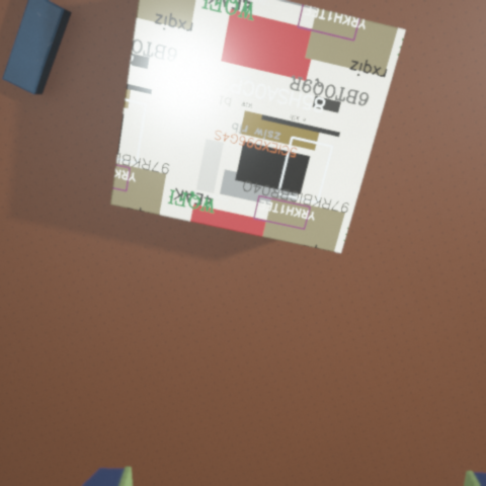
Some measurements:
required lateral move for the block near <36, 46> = Left
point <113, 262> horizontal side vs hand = Left
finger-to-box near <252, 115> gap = 229 mm
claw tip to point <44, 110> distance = 341 mm
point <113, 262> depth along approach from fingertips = 293 mm
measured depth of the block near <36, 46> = 332 mm
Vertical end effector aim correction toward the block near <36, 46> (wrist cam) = Up
